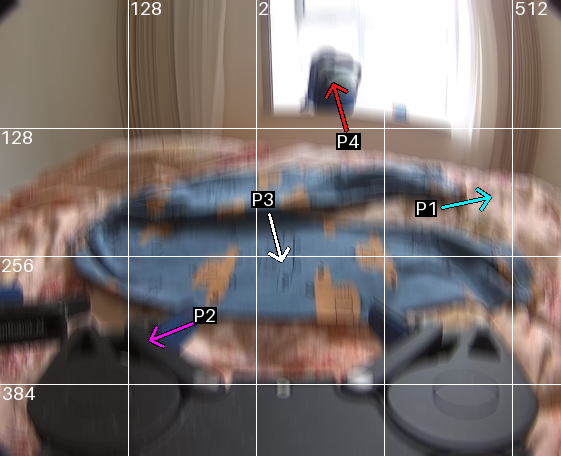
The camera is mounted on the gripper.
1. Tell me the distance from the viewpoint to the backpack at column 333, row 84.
about 1.56 m
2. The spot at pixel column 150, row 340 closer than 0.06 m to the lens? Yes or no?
no
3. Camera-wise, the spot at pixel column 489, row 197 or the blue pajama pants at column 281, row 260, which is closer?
the blue pajama pants at column 281, row 260
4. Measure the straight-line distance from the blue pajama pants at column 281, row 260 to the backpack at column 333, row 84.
about 1.72 m
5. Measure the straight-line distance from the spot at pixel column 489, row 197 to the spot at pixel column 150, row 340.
about 0.57 m
